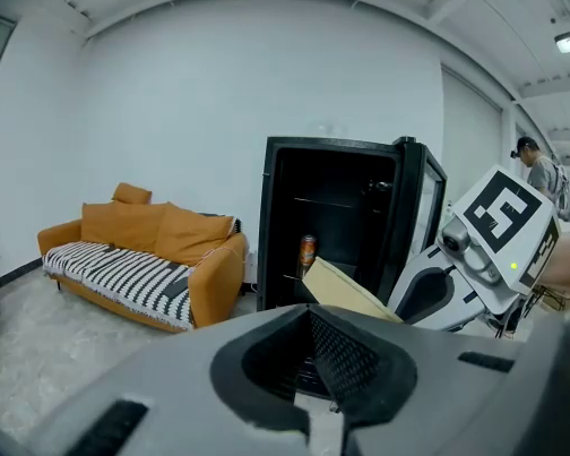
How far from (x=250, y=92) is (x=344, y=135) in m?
0.708

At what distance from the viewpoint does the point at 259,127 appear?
1029mm

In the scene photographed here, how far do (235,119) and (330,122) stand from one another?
2.098 feet

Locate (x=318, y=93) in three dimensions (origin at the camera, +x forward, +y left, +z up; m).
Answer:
(0.950, -0.204, 0.911)

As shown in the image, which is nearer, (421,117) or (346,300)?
(346,300)

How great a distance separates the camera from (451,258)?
123 mm

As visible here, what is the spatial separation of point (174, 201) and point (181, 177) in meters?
0.200

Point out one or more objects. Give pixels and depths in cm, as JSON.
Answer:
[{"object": "fridge", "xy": [329, 216], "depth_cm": 67.2}, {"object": "container", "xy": [345, 291], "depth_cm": 18.4}]

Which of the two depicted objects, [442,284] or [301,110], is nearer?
[442,284]

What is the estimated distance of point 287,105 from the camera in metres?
0.981

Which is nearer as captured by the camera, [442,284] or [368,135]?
[442,284]

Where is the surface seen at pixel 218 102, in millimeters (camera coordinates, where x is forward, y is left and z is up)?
(1000, 482, 864)

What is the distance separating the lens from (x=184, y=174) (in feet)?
3.782

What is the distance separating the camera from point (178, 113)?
3.391 ft

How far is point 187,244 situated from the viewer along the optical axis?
1.020 m

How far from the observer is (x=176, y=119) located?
1.045 metres

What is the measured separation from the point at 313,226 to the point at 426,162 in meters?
0.470

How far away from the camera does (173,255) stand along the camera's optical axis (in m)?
1.017
